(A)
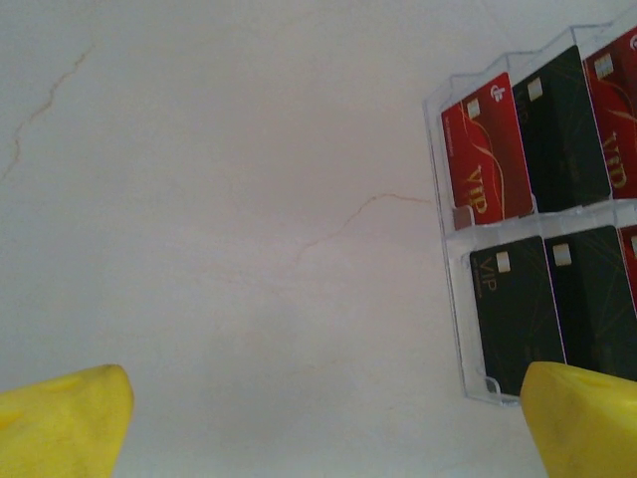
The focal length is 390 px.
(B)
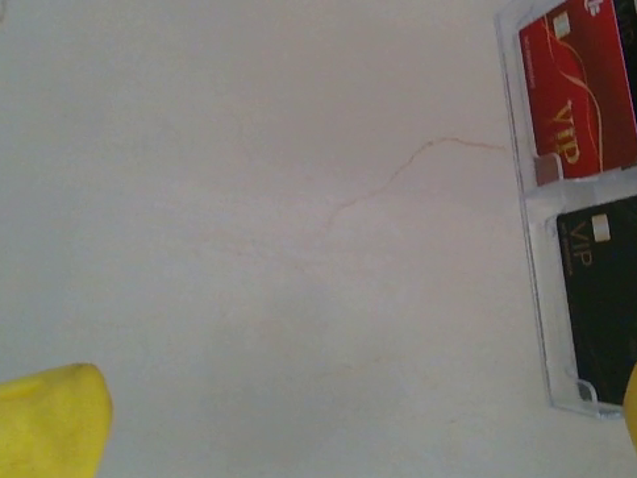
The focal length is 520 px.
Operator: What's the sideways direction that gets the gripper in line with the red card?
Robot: Right
